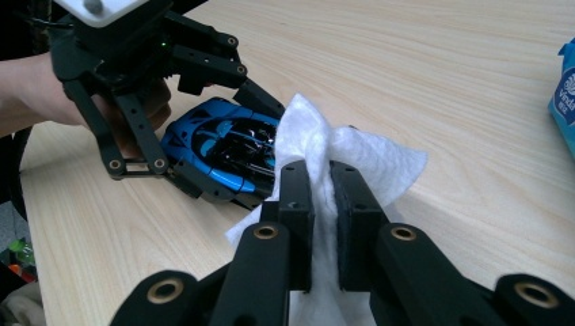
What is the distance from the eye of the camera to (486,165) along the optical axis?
0.594 feet

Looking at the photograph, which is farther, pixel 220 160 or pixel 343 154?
pixel 220 160

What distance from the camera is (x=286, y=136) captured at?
119mm

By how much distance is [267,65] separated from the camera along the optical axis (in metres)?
0.323

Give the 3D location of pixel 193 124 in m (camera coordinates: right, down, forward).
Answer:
(-0.065, -0.028, 0.207)

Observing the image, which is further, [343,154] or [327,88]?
[327,88]

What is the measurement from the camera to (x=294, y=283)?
78mm

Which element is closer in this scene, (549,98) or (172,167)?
(172,167)

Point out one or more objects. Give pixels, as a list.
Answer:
- crumpled white wipe (353,159)

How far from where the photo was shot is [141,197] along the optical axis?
0.239 meters

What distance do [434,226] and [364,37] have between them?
0.737ft

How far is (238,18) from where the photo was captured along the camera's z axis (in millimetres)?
436

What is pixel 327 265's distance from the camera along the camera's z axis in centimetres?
8.6

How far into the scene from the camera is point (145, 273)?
0.192 meters

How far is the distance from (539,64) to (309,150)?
23.0 cm

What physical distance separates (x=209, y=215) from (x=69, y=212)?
0.443ft

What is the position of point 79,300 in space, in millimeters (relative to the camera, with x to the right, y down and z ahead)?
(-136, 90, 191)

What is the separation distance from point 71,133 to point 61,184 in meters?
0.086
